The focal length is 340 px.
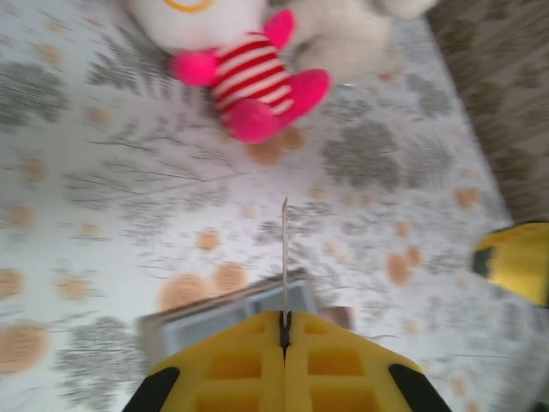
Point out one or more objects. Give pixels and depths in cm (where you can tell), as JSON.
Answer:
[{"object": "card", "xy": [285, 257]}, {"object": "holder", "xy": [232, 313], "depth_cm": 26.7}]

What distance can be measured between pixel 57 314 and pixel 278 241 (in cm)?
18.4

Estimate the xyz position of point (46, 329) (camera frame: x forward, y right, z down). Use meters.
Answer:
(0.211, -0.147, 0.078)

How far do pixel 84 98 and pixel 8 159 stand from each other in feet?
0.24

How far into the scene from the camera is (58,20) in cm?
27.0

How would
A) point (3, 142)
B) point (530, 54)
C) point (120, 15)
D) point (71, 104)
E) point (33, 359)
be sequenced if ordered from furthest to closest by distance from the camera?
point (530, 54) > point (120, 15) > point (71, 104) > point (3, 142) > point (33, 359)

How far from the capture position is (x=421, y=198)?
1.555ft

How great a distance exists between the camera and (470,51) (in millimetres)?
663

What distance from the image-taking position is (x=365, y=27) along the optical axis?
35.5 centimetres

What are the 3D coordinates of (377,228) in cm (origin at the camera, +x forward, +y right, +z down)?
(40.6, 12.2, 2.7)

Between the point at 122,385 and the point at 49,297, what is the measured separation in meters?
0.08

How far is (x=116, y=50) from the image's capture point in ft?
0.95

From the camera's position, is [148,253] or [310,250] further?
[310,250]

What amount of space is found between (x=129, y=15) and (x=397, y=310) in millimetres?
413

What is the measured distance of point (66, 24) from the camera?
0.890 ft

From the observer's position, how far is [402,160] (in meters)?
0.48

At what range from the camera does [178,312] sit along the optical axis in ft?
0.84

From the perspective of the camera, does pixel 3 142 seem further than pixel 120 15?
No
